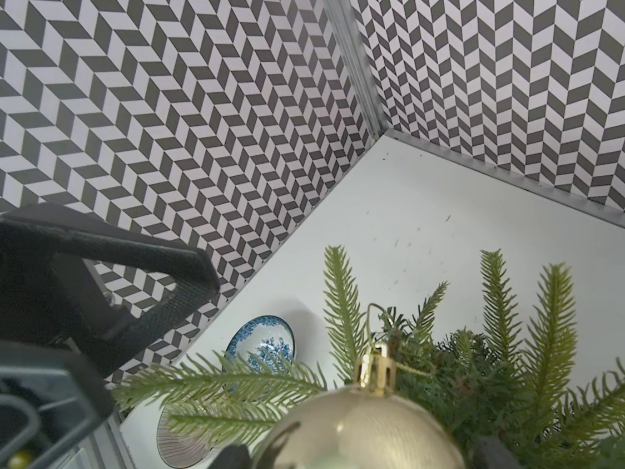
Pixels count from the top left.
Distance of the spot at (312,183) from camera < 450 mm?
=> No.
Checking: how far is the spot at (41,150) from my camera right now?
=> 491 mm.
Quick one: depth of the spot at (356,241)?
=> 646 mm.
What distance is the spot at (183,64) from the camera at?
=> 546 mm.
